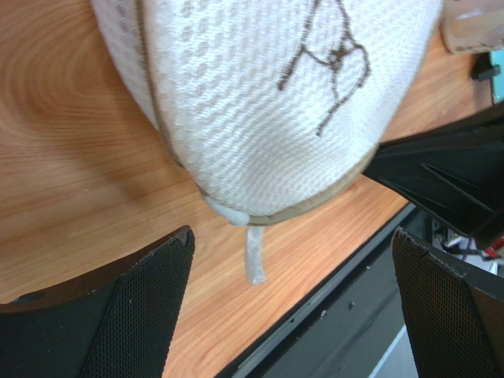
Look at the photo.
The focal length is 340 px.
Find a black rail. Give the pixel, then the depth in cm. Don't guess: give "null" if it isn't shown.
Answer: (x=363, y=315), 32 centimeters
